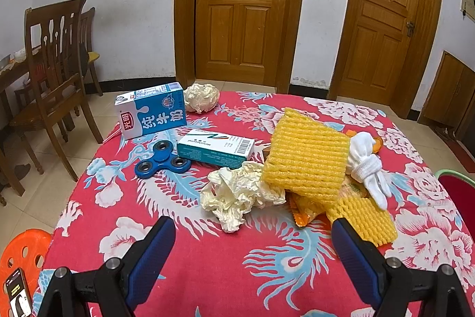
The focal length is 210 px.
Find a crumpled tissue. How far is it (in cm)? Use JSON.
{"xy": [236, 195], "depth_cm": 19.0}
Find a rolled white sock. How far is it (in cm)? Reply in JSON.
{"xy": [366, 167], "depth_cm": 20.5}
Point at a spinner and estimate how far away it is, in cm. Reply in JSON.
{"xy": [162, 162], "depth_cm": 24.8}
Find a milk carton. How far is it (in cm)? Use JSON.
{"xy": [152, 112], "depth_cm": 28.8}
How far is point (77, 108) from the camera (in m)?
1.382
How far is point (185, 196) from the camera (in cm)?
22.3
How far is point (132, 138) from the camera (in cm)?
29.1
